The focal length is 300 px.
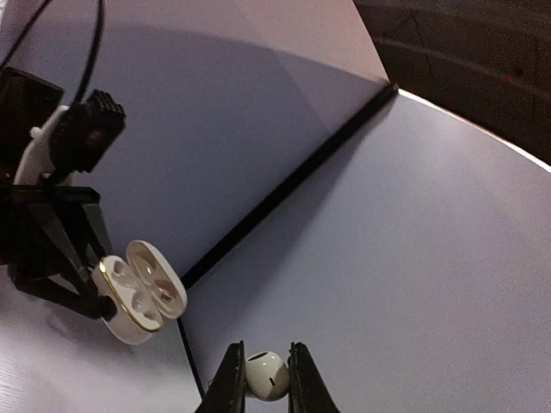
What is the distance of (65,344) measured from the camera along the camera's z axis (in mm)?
416

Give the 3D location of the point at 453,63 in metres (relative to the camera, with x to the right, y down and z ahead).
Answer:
(2.072, -1.607, 2.574)

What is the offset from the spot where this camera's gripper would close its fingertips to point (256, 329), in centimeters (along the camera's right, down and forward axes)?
(-2.8, 23.9, 56.4)

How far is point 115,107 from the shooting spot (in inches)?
6.54

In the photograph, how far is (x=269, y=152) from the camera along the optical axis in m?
0.76

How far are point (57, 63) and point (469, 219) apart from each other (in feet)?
2.82

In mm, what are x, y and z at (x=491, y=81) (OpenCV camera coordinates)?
(2368, -1333, 2305)

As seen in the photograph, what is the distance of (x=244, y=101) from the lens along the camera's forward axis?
25.80 inches

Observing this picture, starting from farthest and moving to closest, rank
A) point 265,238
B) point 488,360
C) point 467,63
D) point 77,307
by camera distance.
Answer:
point 467,63 → point 265,238 → point 488,360 → point 77,307

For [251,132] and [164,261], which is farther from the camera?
[251,132]

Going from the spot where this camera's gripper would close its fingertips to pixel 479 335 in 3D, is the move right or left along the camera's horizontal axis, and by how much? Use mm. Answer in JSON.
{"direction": "right", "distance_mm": 353}

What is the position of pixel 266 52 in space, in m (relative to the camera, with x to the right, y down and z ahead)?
(-0.003, -0.350, 0.609)

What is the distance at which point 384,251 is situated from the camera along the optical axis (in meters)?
0.57

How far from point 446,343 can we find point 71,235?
543 millimetres

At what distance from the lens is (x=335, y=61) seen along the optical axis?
694 mm

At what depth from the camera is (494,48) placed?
77.37 inches

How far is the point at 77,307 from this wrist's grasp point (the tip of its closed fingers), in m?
0.13

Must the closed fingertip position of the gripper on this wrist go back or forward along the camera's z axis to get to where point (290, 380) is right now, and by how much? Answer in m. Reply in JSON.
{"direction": "back", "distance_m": 0.020}

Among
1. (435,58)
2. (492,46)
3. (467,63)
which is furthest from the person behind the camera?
(435,58)

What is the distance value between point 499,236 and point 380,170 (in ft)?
1.09

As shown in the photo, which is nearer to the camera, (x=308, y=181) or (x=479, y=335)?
(x=479, y=335)

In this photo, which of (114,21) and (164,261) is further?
(114,21)

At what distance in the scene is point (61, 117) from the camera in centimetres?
14.5

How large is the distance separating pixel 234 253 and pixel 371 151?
47.4 cm

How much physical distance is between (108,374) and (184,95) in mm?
593

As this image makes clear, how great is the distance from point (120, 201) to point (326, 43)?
2.104 ft

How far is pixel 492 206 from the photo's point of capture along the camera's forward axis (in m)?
0.46
